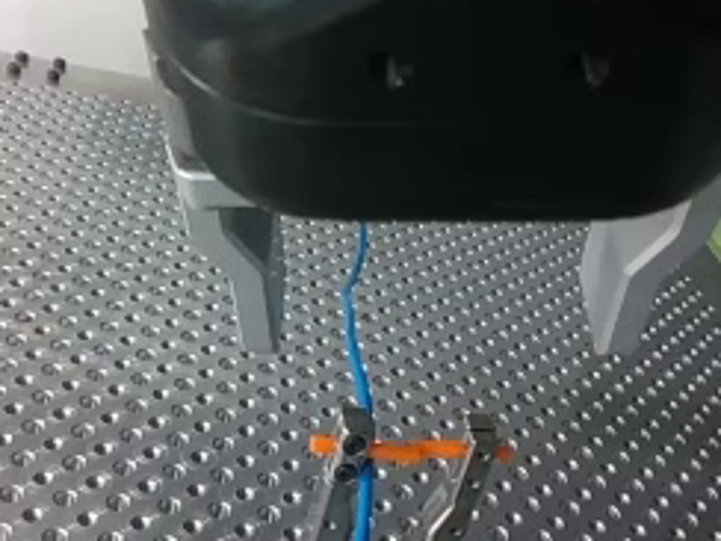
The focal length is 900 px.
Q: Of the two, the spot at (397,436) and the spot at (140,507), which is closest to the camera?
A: The nearer to the camera, of the spot at (397,436) and the spot at (140,507), is the spot at (140,507).
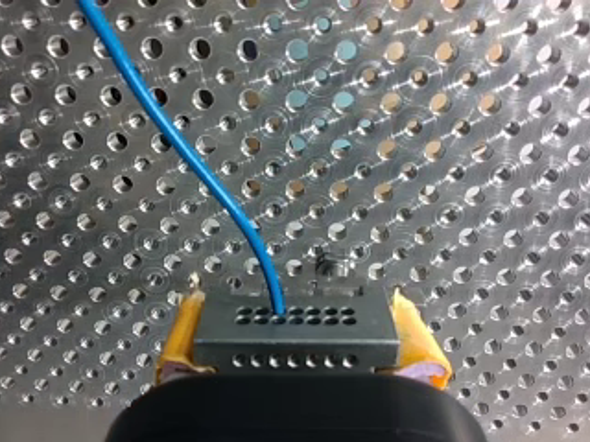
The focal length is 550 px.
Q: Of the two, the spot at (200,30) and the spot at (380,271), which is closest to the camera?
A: The nearer to the camera, of the spot at (200,30) and the spot at (380,271), is the spot at (200,30).
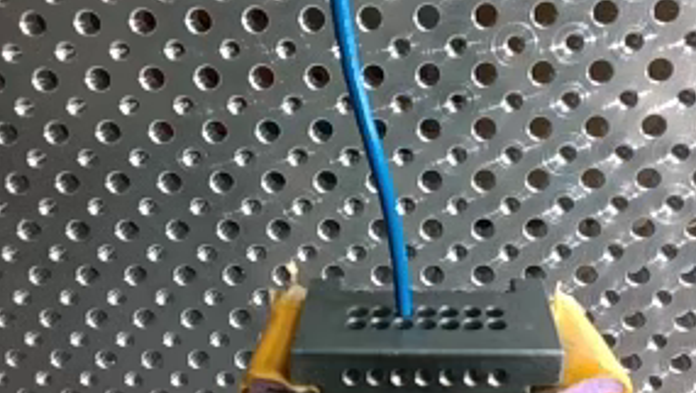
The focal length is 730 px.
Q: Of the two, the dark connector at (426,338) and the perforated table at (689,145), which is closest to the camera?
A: The nearer to the camera, of the dark connector at (426,338) and the perforated table at (689,145), is the dark connector.
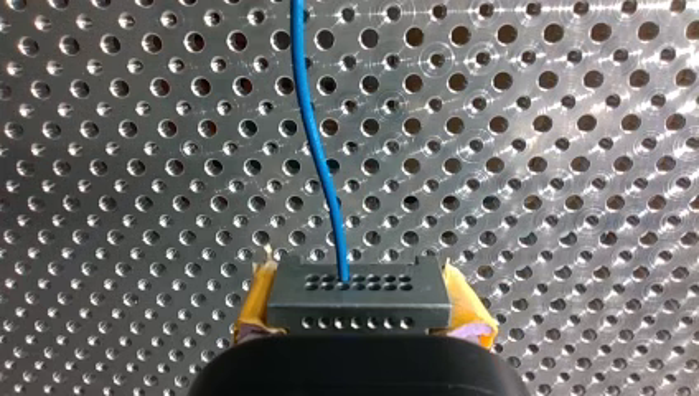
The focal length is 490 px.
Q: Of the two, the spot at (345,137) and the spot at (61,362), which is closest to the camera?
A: The nearer to the camera, of the spot at (345,137) and the spot at (61,362), is the spot at (345,137).
